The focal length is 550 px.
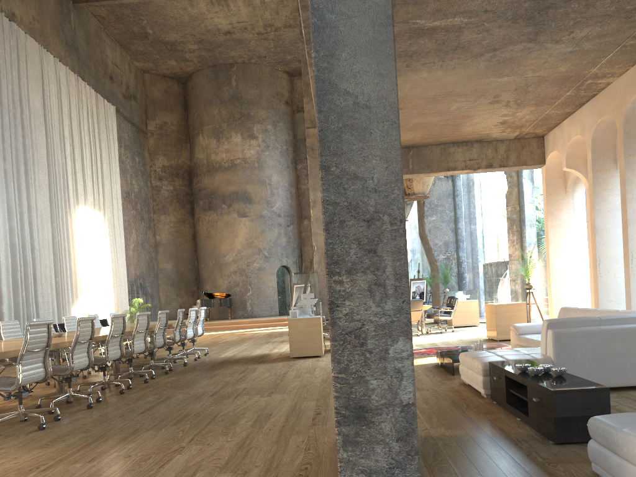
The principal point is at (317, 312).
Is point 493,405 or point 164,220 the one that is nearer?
point 493,405

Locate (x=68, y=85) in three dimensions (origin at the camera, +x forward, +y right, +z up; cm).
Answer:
(1694, -774, 704)

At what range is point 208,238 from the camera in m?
24.8

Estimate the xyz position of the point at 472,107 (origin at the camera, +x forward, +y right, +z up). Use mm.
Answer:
(8413, 2379, 3162)

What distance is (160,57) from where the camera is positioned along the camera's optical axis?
23.0 metres

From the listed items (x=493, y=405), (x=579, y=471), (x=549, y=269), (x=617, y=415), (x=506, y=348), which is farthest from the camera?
(x=549, y=269)

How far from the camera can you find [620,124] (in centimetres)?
760

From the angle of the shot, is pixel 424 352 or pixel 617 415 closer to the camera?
pixel 617 415

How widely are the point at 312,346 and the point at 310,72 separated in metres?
4.69

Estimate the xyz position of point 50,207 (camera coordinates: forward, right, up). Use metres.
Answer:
(15.49, -7.59, 2.97)

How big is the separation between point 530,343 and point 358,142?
16.7 feet

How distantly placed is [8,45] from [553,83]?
1328 cm

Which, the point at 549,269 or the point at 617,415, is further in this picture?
the point at 549,269

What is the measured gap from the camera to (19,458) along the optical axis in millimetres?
4141

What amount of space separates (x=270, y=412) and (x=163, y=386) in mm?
2692

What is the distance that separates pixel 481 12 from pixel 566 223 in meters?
5.99

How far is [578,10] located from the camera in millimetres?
5622

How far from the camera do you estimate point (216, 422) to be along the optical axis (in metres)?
4.96

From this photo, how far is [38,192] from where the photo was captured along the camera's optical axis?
14.8m

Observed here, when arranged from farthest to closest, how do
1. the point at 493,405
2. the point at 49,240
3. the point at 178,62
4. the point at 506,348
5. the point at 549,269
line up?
the point at 178,62 → the point at 49,240 → the point at 549,269 → the point at 506,348 → the point at 493,405

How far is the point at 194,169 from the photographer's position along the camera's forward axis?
25280 millimetres

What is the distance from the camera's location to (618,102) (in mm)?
7614

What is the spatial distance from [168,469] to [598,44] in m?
6.66
